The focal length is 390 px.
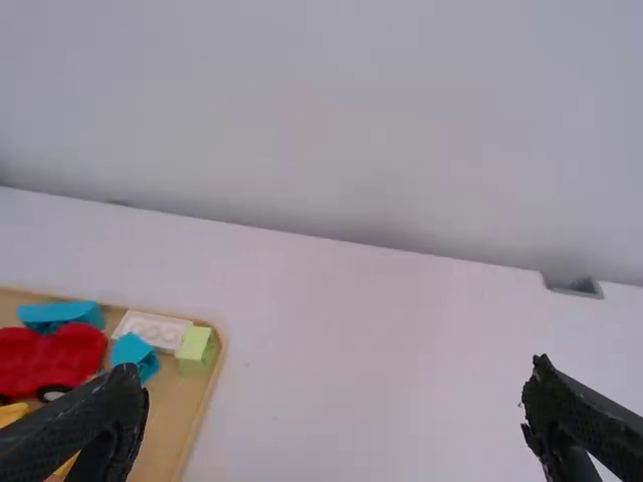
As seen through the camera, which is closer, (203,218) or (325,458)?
(325,458)

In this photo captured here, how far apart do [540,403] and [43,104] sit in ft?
1.84

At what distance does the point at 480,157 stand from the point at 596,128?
4.26 inches

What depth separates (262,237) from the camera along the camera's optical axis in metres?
0.48

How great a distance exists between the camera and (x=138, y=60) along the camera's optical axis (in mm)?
400

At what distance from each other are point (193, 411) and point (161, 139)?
30.7 centimetres

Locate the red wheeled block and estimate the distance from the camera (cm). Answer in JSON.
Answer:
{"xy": [49, 359], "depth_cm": 31.6}

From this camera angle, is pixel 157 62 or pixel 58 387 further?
pixel 157 62

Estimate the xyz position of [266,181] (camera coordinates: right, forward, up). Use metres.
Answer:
(-0.077, 0.475, 0.077)

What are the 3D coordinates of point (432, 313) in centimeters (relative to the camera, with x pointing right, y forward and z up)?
(10.8, 41.4, -7.3)

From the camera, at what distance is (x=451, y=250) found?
50.4 cm

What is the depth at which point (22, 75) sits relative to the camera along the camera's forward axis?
430 millimetres

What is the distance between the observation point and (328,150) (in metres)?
0.44

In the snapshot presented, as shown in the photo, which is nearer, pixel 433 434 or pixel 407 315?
pixel 433 434

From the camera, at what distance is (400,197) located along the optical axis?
0.46 m

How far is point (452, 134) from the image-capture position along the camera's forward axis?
404 mm

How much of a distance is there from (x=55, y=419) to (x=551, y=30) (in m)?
0.41

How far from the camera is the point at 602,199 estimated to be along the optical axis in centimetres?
42.8
